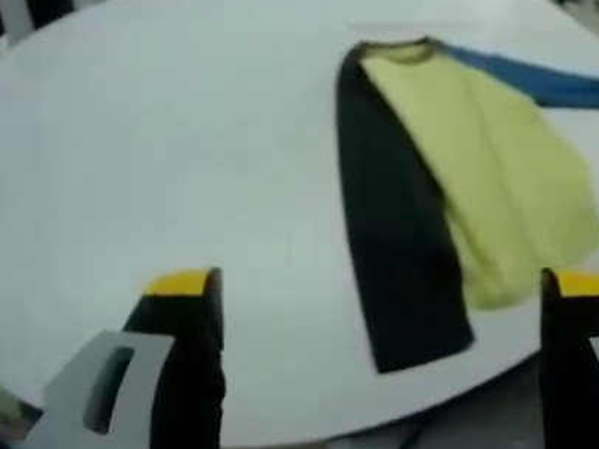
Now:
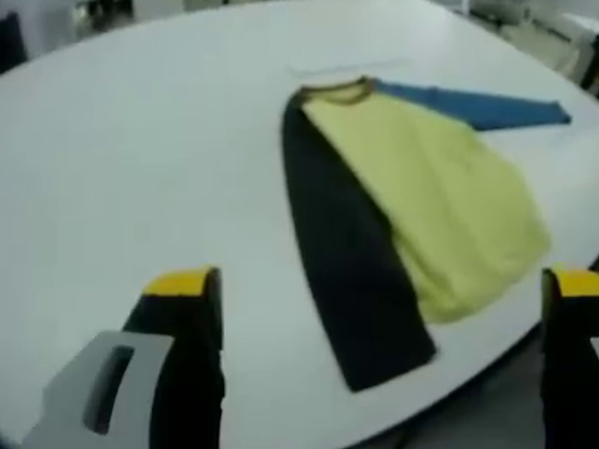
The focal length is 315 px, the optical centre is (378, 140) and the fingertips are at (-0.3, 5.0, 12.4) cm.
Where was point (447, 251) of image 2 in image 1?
[499, 233]
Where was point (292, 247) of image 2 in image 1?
[338, 211]
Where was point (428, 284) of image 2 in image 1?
[476, 265]
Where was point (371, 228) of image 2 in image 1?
[423, 198]
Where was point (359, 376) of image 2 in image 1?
[389, 356]
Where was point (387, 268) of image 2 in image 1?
[435, 243]
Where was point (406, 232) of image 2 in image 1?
[459, 207]
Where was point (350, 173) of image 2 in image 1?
[407, 137]
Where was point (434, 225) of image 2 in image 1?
[488, 202]
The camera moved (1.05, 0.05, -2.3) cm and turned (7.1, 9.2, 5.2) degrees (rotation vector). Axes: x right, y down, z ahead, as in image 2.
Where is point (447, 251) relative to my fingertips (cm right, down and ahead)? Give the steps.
In image 1: (499, 233)
Lens distortion: too large to triangulate
Depth by eye: about 32.3 cm
Right of the camera: about 7.5 cm
Down from the camera: about 12.1 cm
Offset = (right, down, depth) - fingertips = (7.5, 12.1, 32.3) - (-0.3, 5.0, 12.4) = (7.8, 7.1, 19.9) cm
Between the fingers? no
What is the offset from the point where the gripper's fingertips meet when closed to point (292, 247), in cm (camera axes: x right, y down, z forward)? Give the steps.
In image 1: (338, 211)
Lens distortion: too large to triangulate
Depth by eye: about 31.1 cm
Right of the camera: about -9.1 cm
Down from the camera: about 11.3 cm
Offset = (right, down, depth) - fingertips = (-9.1, 11.3, 31.1) - (-0.3, 5.0, 12.4) = (-8.8, 6.3, 18.7) cm
Between the fingers? no
